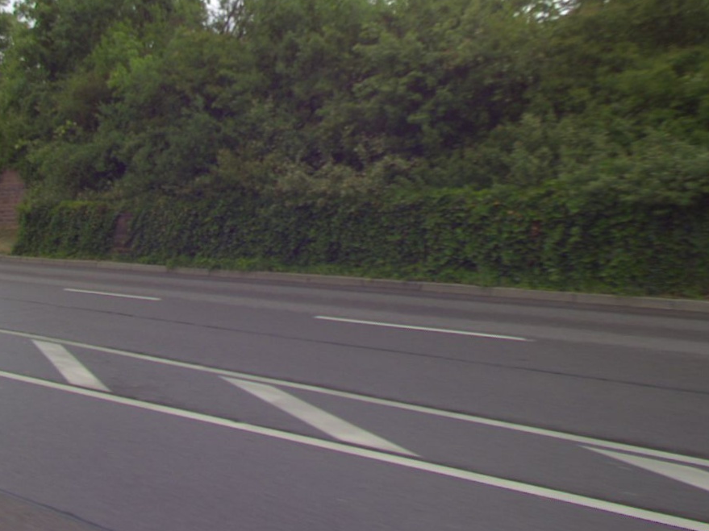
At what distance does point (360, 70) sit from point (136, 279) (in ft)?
21.3

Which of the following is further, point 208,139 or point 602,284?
point 208,139

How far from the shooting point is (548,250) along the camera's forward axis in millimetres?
12864

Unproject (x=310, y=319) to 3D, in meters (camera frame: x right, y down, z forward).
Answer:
(-0.61, 0.69, 10.77)

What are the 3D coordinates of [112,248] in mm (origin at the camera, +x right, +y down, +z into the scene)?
(-6114, -391, 19776)

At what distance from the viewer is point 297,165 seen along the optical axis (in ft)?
53.2

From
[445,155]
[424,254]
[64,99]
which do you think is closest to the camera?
[424,254]

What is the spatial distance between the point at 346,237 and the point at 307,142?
3005mm

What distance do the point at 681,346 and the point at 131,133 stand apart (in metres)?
16.4

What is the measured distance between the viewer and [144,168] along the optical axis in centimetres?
1931

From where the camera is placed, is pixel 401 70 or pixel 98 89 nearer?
pixel 401 70

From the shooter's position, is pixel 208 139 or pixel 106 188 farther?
pixel 106 188

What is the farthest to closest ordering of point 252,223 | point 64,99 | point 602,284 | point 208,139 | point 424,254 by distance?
1. point 64,99
2. point 208,139
3. point 252,223
4. point 424,254
5. point 602,284

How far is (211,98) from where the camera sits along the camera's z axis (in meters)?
18.4

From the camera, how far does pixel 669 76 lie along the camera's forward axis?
40.8 ft

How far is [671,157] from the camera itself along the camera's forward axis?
39.0 ft

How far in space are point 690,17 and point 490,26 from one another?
3.38 metres

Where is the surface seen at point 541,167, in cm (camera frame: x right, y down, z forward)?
(293, -154, 1328)

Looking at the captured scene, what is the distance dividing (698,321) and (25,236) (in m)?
17.7

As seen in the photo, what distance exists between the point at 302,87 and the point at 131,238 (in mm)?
5713

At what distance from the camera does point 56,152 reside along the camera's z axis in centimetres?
2206

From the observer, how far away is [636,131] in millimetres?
13052

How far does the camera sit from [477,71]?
52.8 feet
